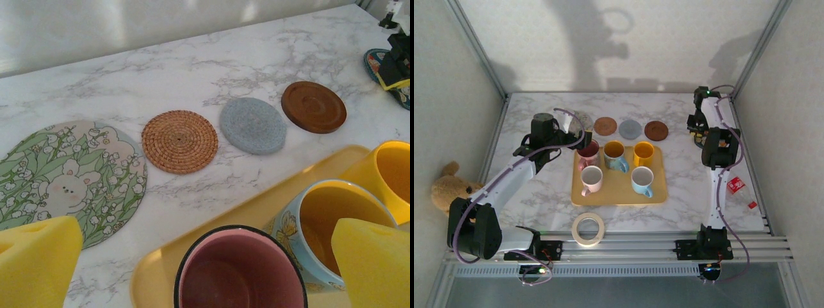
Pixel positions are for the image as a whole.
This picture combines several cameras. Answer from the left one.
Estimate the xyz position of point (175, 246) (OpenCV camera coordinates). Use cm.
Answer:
(-3.1, 10.4, 27.7)

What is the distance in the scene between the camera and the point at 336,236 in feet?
0.307

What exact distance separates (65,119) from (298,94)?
14.63 inches

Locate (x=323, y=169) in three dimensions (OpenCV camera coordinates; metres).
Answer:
(0.170, 0.024, 0.357)

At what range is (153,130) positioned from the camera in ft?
1.175

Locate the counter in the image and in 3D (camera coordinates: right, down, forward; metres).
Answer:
[191, 71], at (-0.022, -0.144, 0.442)

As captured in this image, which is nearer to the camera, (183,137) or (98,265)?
(98,265)

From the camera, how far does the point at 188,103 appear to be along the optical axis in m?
0.400

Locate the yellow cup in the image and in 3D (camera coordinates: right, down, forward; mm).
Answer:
(391, 172), at (224, 24, 298)

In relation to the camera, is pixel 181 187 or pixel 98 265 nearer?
pixel 98 265

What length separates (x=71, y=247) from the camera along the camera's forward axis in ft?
0.297

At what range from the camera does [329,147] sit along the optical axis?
0.387 m

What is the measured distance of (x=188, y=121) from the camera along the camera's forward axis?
14.77 inches

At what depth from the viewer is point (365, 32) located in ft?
1.935

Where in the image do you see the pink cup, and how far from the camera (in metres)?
(239,275), 0.260 metres

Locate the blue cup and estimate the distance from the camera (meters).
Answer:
(320,225), 0.280 meters

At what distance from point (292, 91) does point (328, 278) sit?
1.066 feet

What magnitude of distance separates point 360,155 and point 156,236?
0.319m

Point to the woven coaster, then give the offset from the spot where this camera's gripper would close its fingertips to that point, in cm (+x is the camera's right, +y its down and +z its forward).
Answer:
(179,141), offset (-3.4, -4.6, 25.9)

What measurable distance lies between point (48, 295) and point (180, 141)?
0.926ft

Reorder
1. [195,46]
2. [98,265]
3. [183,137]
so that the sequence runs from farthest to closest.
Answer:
[195,46] > [183,137] > [98,265]

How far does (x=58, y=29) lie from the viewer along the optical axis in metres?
0.378
